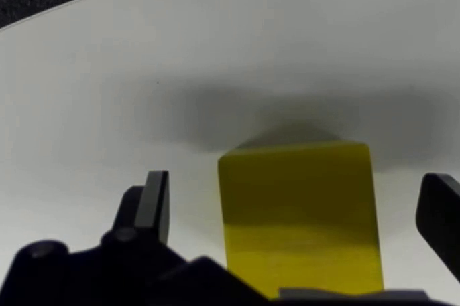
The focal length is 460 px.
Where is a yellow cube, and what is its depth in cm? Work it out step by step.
Pixel: (303, 212)
Edge pixels: (223, 226), (376, 212)
Span in pixels = √((376 - 223)² + (226 - 212)²) = 154 px
Actual span ≈ 5.0 cm
Distance from the camera = focal length · actual span / span in pixels = 460 · 5.0 / 154 = 14.9 cm
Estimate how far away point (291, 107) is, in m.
0.200
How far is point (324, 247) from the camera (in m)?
0.151
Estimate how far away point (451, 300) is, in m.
0.190
